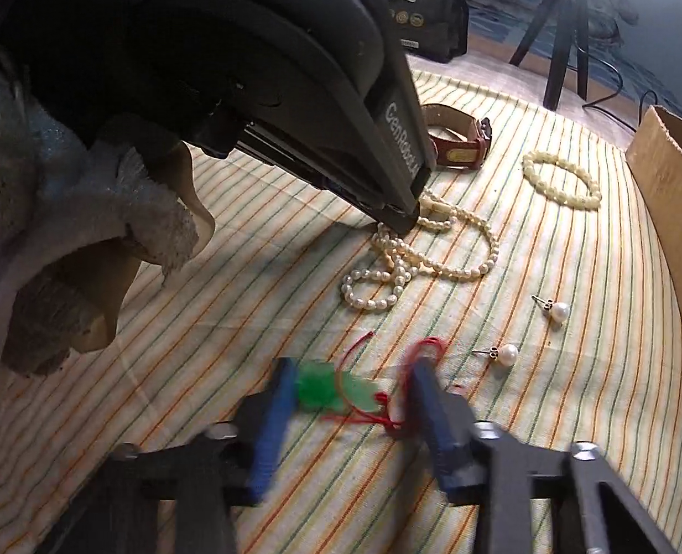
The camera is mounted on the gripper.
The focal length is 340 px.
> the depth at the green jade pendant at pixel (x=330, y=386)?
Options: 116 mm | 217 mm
116 mm
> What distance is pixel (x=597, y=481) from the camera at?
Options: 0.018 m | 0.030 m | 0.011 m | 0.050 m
0.050 m
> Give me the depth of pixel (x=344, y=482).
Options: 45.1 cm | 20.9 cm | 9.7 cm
9.7 cm
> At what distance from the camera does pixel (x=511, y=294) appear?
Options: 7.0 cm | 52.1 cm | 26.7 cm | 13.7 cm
13.7 cm
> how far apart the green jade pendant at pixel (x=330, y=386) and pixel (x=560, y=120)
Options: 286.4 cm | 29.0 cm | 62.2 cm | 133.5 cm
29.0 cm
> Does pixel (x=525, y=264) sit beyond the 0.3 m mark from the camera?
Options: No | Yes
No
